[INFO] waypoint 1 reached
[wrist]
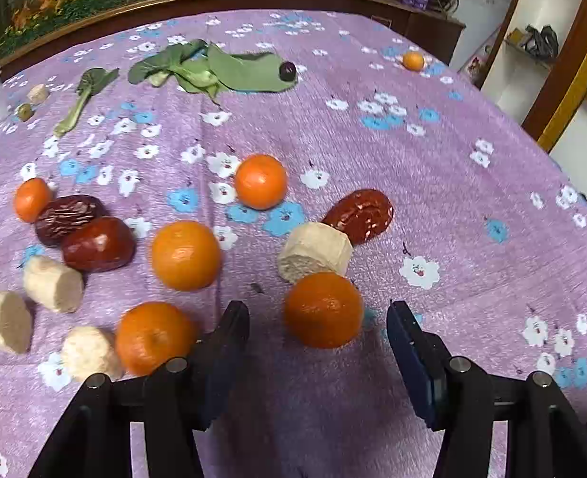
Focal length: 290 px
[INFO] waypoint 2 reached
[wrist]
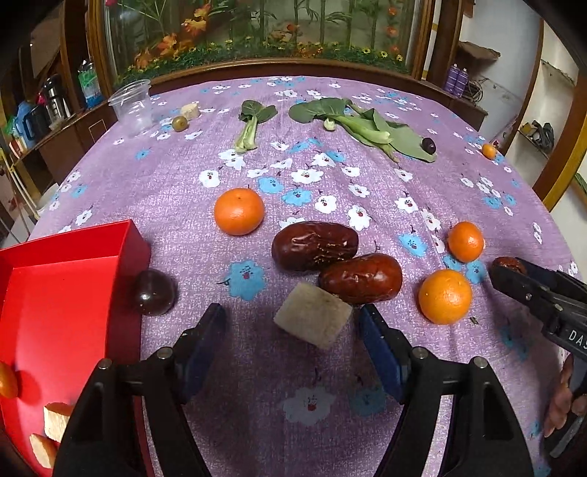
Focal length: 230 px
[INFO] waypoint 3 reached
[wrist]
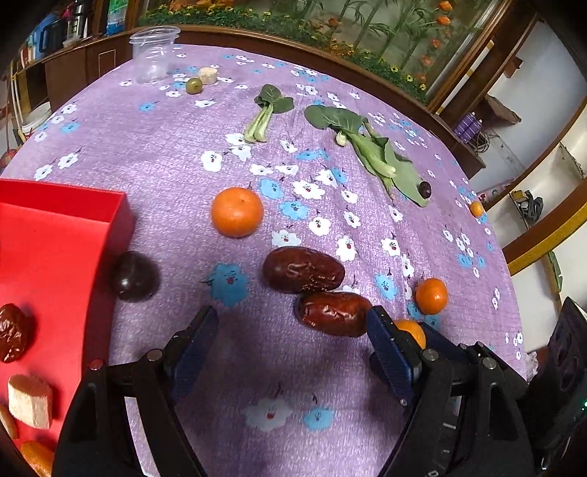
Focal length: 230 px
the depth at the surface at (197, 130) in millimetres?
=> About 188 millimetres.
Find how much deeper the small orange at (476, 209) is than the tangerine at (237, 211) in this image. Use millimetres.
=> About 213 millimetres.
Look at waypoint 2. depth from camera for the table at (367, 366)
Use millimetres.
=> About 105 millimetres.
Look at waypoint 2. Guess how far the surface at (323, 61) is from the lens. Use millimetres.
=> About 860 millimetres.
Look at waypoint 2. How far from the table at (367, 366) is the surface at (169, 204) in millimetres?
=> About 188 millimetres.
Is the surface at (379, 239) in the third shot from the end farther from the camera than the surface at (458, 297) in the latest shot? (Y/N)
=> N.
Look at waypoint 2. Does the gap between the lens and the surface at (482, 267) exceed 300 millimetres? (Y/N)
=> N.
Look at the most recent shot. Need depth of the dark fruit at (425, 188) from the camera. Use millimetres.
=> About 274 millimetres.
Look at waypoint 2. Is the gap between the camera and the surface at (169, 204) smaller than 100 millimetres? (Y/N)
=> N.
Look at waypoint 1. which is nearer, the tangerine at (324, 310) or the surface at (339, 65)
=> The tangerine at (324, 310).
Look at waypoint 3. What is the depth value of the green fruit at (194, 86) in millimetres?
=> About 212 millimetres.
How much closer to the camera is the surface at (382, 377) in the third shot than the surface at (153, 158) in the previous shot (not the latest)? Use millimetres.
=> 94 millimetres.
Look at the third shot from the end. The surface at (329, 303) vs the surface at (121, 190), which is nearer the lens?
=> The surface at (329, 303).
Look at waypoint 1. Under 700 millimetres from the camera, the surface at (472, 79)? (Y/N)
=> N.
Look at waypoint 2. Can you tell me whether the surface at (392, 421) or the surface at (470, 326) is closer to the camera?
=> The surface at (392, 421).
